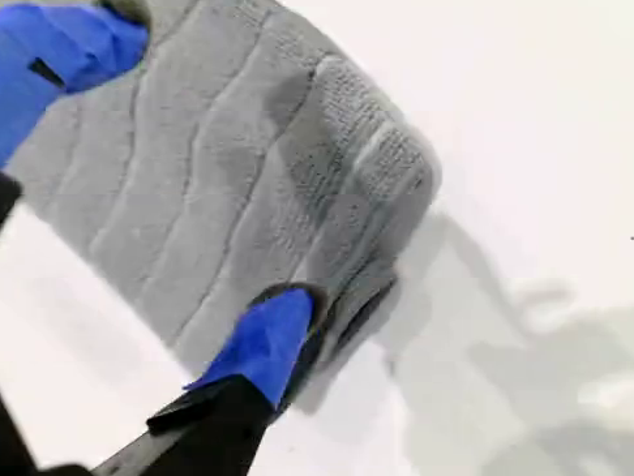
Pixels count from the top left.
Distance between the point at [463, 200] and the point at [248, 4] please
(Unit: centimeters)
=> About 8.7 centimeters, straight-line.
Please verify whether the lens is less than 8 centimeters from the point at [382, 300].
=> nope
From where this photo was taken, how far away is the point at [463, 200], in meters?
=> Looks like 0.170 meters.
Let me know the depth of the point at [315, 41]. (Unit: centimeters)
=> The point at [315, 41] sits about 17.3 centimeters away.
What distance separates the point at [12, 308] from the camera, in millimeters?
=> The camera is 265 millimeters from the point at [12, 308].
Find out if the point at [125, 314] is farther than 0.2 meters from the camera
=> yep
